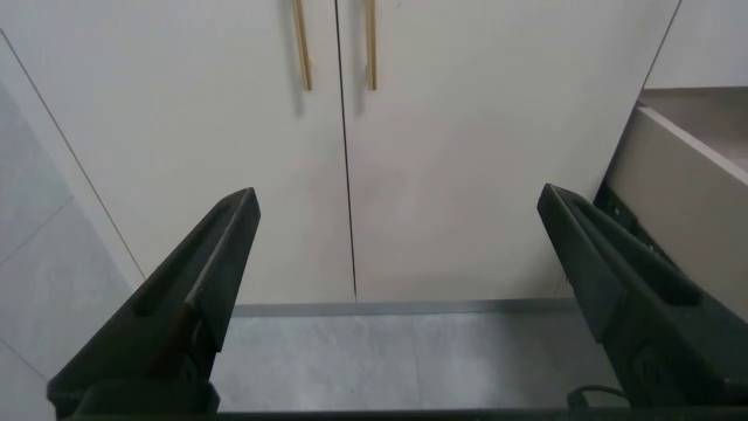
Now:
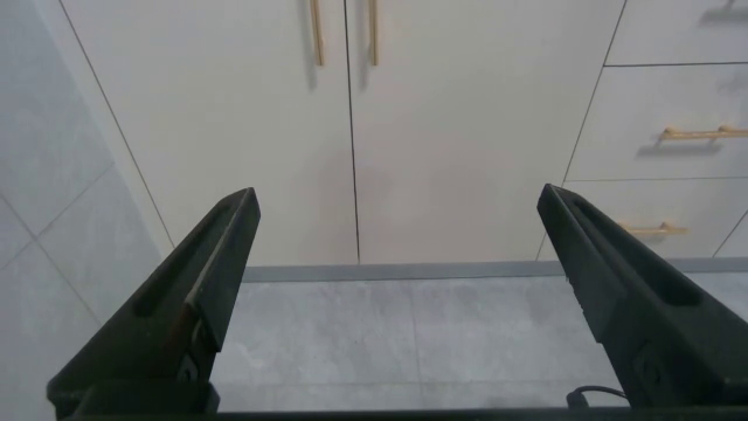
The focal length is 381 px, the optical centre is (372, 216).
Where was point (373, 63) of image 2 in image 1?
[371, 88]
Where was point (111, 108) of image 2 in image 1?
[65, 136]
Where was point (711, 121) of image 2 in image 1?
out of view
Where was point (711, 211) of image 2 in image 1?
out of view
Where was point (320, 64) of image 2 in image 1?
[308, 89]
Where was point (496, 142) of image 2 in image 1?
[512, 173]
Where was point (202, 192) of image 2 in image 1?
[177, 228]
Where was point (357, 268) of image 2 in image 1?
[352, 305]
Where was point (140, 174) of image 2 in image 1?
[104, 209]
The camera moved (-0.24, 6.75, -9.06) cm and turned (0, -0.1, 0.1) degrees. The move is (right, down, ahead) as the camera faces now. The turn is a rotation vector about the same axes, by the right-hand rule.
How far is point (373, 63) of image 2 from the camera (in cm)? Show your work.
Match in image 1: (371, 88)
Lens distortion: small
Corrected for the turn = (371, 88) rotated by (0, 0.1, -0.1) degrees = (371, 88)
Parallax in y = 88 − 63 = 25 px
Pixels from centre = 88 − 216 = -128 px
Depth = (focal length × move down − pixels from centre × move ahead) / parallax = (381 × 6.75 − (-128) × (-9.06)) / 25 = (2571.75 − 1159.68) / 25 = 1412.07 / 25 = 56.5 cm
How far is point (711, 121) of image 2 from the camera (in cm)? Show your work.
Match in image 1: out of view, so can't triangulate
Depth ≈ 68.7 cm
